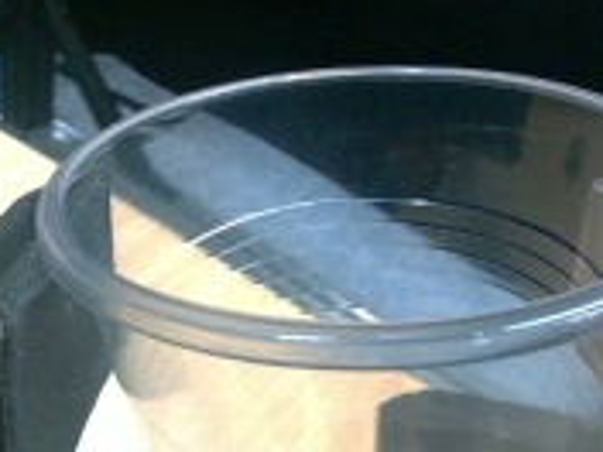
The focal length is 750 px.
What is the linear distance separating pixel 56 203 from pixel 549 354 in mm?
53

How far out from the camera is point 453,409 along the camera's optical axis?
6.5 centimetres

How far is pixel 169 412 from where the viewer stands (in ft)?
0.245

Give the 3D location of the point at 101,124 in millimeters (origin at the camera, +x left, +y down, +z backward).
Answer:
(380, -192, -1391)

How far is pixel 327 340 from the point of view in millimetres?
61

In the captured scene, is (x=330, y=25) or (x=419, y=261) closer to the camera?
(x=419, y=261)

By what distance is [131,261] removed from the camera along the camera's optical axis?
0.336ft

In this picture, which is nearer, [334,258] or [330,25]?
[334,258]

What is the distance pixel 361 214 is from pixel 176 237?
0.038 metres

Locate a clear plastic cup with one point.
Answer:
[375, 309]

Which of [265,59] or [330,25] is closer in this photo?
[330,25]

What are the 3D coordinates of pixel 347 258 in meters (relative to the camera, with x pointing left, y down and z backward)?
(-0.008, 0.006, -0.140)

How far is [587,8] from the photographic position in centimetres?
96.7

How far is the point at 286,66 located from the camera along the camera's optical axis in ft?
4.301

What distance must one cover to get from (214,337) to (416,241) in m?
0.079

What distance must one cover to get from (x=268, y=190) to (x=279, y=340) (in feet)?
0.233

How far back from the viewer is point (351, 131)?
13.1 centimetres

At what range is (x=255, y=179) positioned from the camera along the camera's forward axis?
0.128 metres
